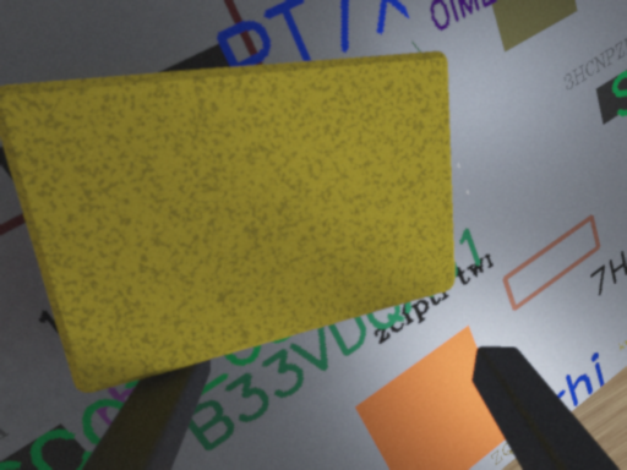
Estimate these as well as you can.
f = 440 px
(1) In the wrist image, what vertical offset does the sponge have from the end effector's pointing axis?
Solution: Go 4.8 centimetres up.
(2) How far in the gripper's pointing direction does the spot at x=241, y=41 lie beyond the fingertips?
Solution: 1.6 centimetres more.
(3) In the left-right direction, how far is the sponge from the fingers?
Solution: 2.6 centimetres to the left, approximately.
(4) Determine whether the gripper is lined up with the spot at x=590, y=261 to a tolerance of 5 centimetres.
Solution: No
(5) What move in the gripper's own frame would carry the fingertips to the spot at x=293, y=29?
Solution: You'd move 1.4 centimetres to the left, 8.9 centimetres up and 2.2 centimetres forward.
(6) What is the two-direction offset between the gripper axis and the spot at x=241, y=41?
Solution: I'd say 2.7 centimetres to the left and 8.5 centimetres up.
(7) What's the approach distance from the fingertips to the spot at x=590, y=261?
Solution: The spot at x=590, y=261 is 6.3 centimetres ahead.
